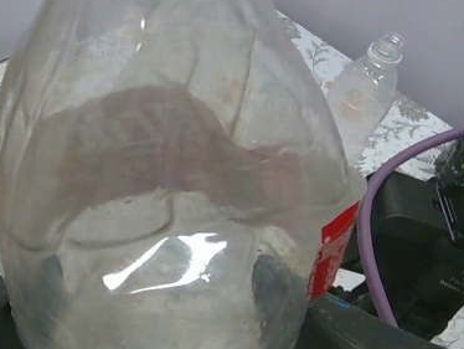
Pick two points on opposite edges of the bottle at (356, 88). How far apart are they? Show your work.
Real span ≈ 6.0 cm
Endpoints: (338, 77), (388, 108)
Apparent span = √((388 − 338)² + (108 − 77)²) = 59 px
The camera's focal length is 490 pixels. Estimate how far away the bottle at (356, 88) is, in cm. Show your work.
Distance from the camera = focal length × real span ÷ apparent span = 490 × 6.0 ÷ 59 = 49.8 cm
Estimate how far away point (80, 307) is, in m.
0.08
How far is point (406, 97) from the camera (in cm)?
74.8
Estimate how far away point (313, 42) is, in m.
0.80
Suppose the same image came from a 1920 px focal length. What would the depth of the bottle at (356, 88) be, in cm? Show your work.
Distance from the camera = focal length × real span ÷ apparent span = 1920 × 6.0 ÷ 59 = 195.3 cm
